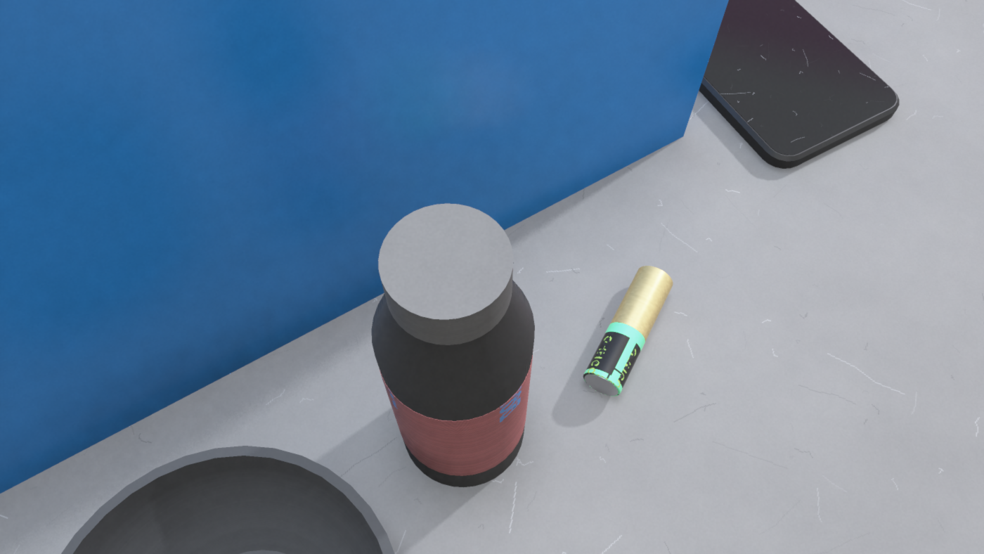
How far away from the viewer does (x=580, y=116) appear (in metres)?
0.28

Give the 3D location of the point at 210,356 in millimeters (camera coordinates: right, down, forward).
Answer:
(-97, 28, 263)

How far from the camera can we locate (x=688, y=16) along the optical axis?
263 millimetres

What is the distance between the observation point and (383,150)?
0.751ft

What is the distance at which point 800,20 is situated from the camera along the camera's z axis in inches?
14.07

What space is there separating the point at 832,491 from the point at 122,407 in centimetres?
24.2

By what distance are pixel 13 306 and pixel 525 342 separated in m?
0.13

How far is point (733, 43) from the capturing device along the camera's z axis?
13.77 inches

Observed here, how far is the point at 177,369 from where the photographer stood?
0.847 ft

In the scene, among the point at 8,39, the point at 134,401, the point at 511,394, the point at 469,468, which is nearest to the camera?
the point at 8,39

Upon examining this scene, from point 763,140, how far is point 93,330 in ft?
0.86

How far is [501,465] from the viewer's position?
0.824ft

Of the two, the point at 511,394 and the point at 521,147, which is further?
the point at 521,147

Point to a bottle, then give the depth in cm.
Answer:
[454,343], 17.2 cm

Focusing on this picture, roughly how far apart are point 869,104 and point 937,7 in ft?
0.29

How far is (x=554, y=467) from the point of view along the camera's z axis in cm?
26.1

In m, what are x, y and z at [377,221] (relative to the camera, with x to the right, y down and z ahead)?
(-0.039, -0.019, 0.256)

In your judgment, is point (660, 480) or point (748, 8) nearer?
point (660, 480)
